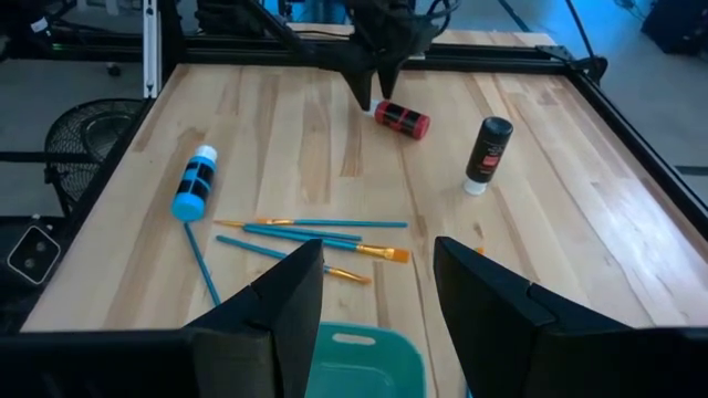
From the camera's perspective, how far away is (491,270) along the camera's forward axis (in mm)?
81

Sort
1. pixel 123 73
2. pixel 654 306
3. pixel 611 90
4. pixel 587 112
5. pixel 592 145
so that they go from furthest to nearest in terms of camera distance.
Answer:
1. pixel 611 90
2. pixel 123 73
3. pixel 587 112
4. pixel 592 145
5. pixel 654 306

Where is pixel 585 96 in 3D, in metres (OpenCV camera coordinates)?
(0.412, -0.175, 0.631)

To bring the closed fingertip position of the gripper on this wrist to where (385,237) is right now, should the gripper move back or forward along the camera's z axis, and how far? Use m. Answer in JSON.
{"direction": "forward", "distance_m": 0.297}

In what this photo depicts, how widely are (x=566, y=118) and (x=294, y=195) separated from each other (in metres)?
0.46

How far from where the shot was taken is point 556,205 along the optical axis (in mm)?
454

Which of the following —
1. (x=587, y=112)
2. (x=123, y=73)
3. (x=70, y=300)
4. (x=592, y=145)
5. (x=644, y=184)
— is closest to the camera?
(x=70, y=300)

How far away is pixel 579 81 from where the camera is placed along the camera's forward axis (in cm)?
65.0

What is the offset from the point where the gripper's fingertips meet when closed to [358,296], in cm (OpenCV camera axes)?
(-0.4, 8.1, 24.6)

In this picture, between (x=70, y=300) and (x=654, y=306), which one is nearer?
(x=70, y=300)

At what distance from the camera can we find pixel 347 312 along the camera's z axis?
34.4 cm

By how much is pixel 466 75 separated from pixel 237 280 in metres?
0.54

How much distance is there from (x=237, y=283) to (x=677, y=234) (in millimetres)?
515

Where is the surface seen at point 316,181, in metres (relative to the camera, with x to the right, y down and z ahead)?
(-0.045, -0.018, 0.459)

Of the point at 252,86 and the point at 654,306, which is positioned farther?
the point at 252,86

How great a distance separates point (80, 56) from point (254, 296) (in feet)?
2.53

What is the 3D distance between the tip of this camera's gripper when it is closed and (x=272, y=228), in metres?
0.31

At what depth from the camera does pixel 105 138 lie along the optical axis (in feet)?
3.48

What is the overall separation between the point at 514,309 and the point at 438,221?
36.9cm

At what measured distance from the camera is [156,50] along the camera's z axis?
0.56 m

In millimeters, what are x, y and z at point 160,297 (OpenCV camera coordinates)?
(-183, 97, 342)

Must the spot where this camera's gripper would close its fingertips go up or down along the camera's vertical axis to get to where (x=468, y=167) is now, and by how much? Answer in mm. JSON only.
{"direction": "up", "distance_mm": 54}

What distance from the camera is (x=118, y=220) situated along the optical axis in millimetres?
399

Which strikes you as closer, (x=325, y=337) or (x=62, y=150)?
(x=325, y=337)

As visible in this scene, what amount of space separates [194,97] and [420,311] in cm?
46.6

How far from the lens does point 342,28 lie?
766mm

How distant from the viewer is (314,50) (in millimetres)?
640
